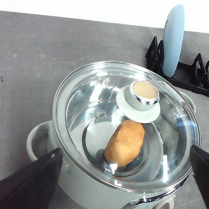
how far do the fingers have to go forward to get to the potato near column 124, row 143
17.8 centimetres forward.
